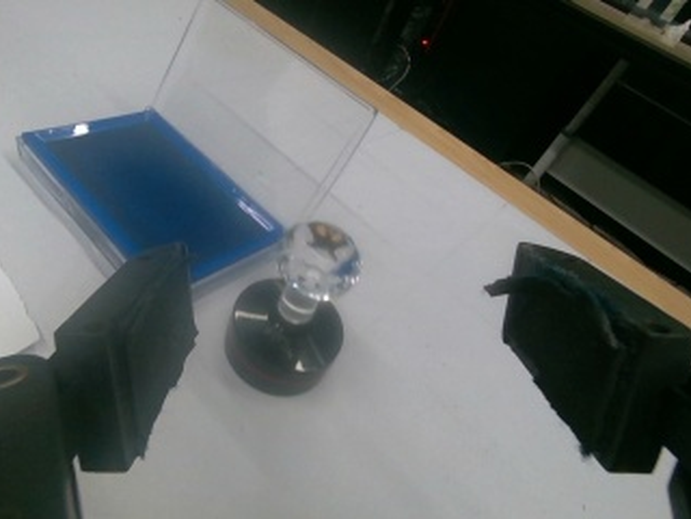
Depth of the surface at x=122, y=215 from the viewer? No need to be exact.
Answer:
About 23 centimetres.
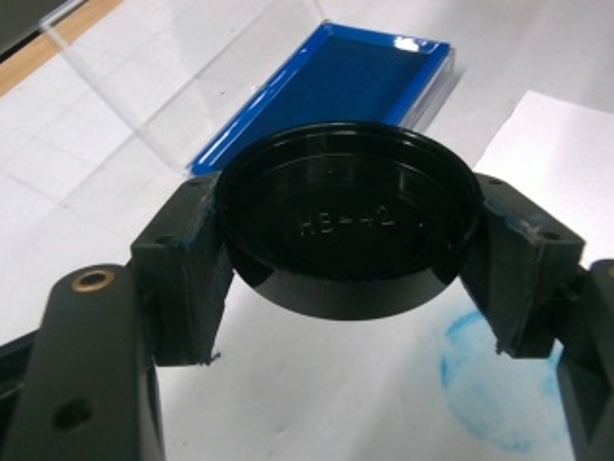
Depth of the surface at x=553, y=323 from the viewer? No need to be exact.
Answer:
About 7 centimetres.
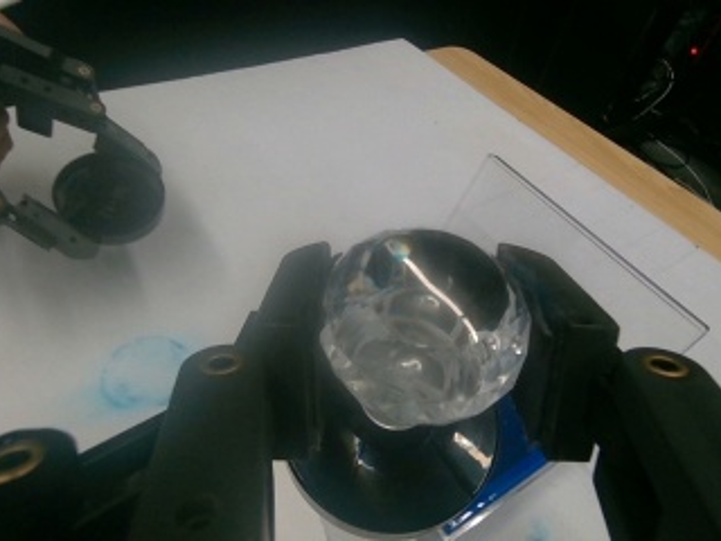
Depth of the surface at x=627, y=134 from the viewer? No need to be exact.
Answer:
About 173 centimetres.
